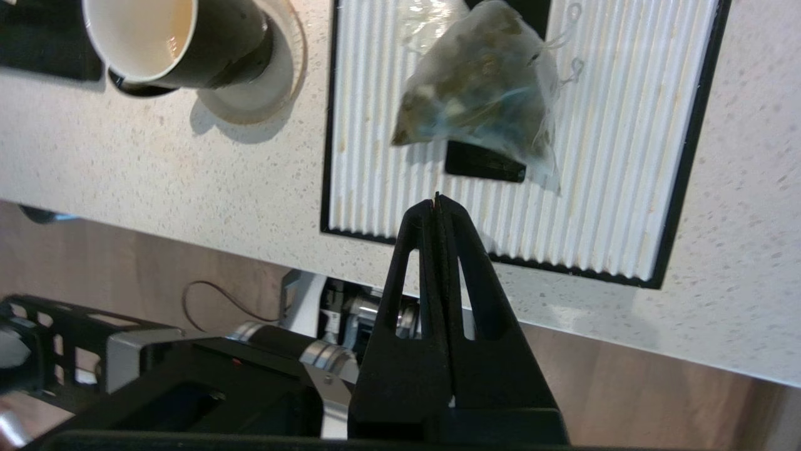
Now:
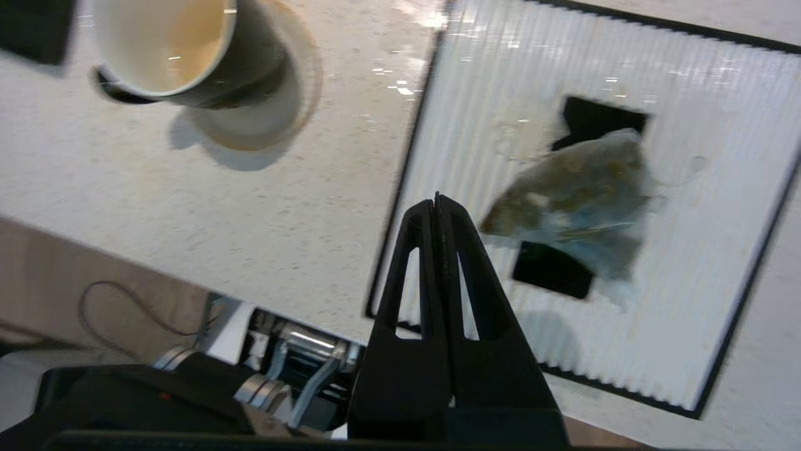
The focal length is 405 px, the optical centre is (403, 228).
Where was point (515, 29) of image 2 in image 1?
out of view
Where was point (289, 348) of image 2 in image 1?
[359, 322]
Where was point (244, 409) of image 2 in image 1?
[306, 368]
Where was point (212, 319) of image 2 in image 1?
[290, 303]
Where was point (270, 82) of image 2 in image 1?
[261, 52]
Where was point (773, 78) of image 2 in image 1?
out of view
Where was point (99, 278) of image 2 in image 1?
[194, 278]
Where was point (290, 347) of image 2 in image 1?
[360, 321]
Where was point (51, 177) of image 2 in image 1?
[110, 179]
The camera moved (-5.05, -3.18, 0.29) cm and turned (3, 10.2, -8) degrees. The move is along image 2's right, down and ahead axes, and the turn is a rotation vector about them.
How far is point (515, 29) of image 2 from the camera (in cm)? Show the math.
Match in image 1: out of view, so can't triangulate
Depth ≈ 27.7 cm
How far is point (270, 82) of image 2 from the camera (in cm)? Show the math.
Match in image 1: (261, 52)
Lens distortion: small
Without the rotation = (261, 52) rotated by (-3, -10.2, 8) degrees = (205, 40)
Disparity in x = 205 − 270 = -65 px
Pixels from centre = 205 − 403 = -198 px
Depth = (focal length × move right − pixels from centre × move ahead) / disparity = (405 × (-5.05) − (-198) × 0.29) / (-65) = (-2045.25 − (-57.42)) / (-65) = -1987.83 / (-65) = 30.6 cm
